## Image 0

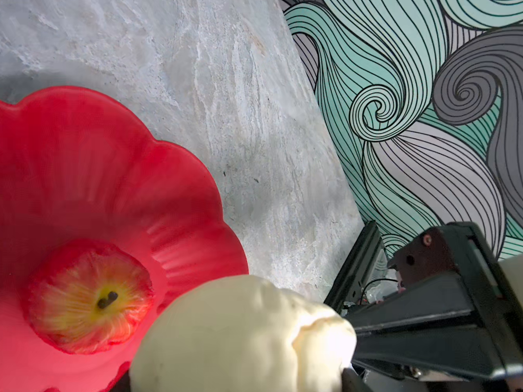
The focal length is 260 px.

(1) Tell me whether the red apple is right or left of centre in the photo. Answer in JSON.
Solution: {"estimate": "left"}
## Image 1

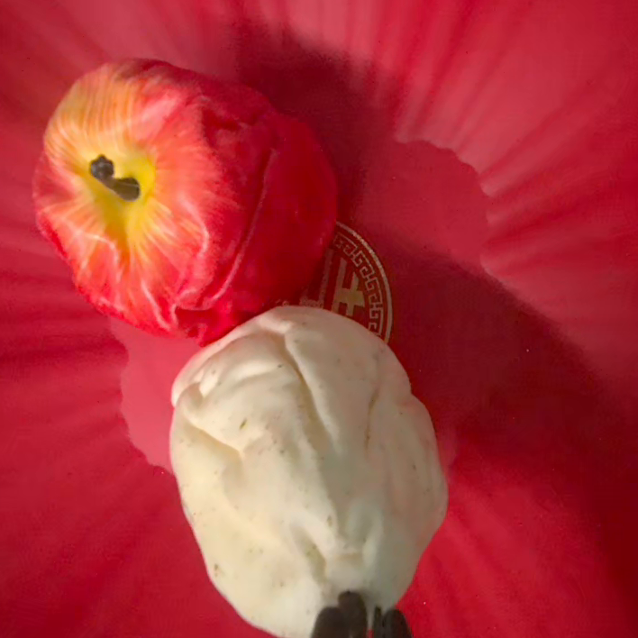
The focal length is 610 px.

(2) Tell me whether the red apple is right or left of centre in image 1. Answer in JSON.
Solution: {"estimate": "left"}
